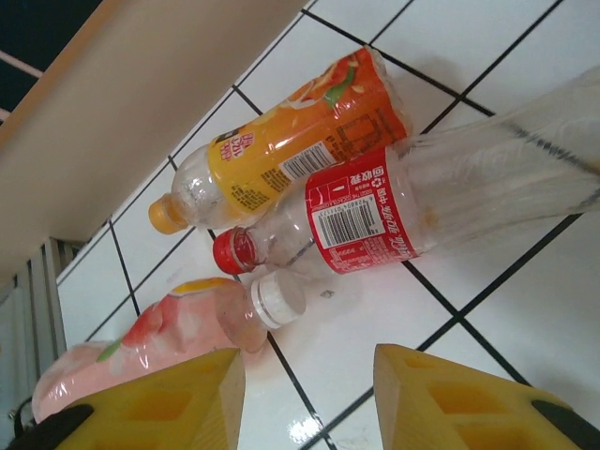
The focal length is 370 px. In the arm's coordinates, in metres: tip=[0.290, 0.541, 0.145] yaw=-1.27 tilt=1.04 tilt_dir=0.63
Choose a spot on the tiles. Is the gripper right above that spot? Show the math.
Tiles: pixel (525, 309)
Where the gripper would land: (427, 393)
Gap right in the image: about 0.054 m
Gap up in the image: about 0.036 m
Image right, in the arm's axes = (cos(yaw), sin(yaw)) = (cos(-1.27), sin(-1.27)) = (0.296, -0.955)
Image up, in the arm's axes = (-sin(yaw), cos(yaw)) = (0.955, 0.296)
Move = gap right * image right + gap up * image up = 0.054 * (0.296, -0.955) + 0.036 * (0.955, 0.296) = (0.050, -0.041) m
Goal = tip + move = (0.290, 0.541) + (0.050, -0.041) = (0.340, 0.500) m
Length of the move = sqrt(0.050^2 + (-0.041)^2) = 0.065 m
Lined up (within 0.02 m)? 0.065 >= 0.02, so no
